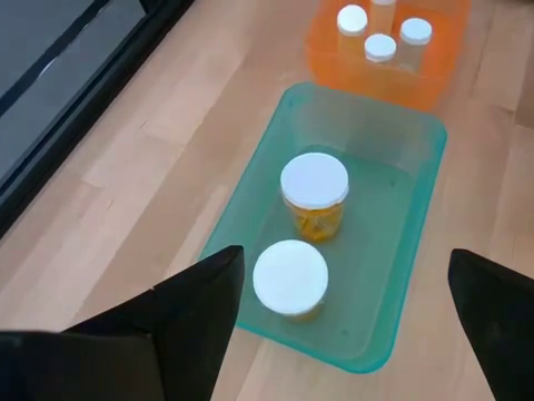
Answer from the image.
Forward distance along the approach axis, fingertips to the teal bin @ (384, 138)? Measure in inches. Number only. 8.2
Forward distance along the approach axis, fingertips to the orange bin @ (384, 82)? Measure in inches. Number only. 8.8
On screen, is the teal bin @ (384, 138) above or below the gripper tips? above
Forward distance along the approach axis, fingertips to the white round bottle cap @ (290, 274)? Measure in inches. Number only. 3.6
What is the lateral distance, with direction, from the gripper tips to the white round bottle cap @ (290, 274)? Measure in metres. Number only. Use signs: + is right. -0.025
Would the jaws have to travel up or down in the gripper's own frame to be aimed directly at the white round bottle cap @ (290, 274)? down
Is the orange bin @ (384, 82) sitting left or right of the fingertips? right
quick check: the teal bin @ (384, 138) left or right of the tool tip right
